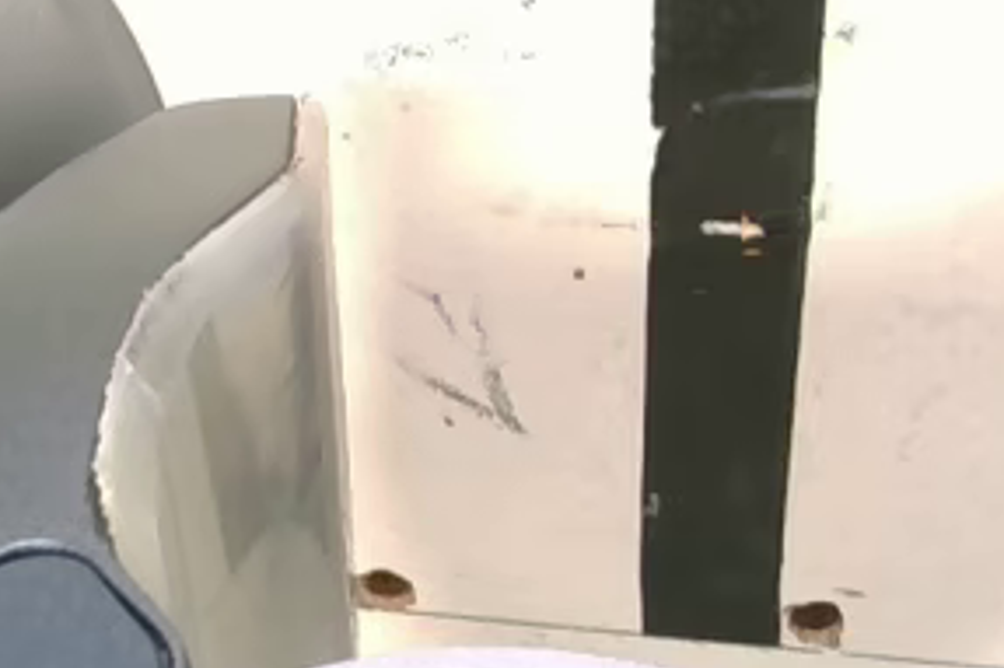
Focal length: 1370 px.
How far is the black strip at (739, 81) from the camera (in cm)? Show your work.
Physical size ≈ 2.0 cm
Endpoints: (653, 76), (817, 86)
Size in the image = sqrt((817 - 653)^2 + (86 - 76)^2) = 164 px
Distance from the camera = focal length * physical size / size in the image = 1370 * 2.0 / 164 = 16.7 cm
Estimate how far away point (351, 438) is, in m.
0.204
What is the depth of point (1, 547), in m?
0.075
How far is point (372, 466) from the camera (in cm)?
20.5
